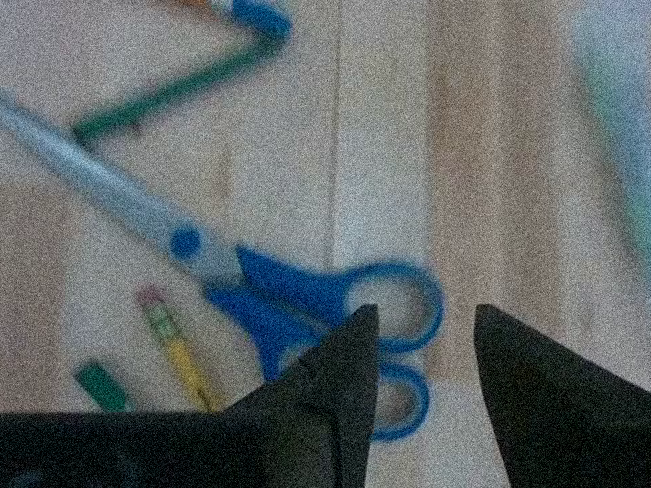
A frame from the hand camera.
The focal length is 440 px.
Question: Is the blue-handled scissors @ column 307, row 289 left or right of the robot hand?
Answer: Left

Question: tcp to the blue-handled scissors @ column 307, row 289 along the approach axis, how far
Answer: 5.9 cm

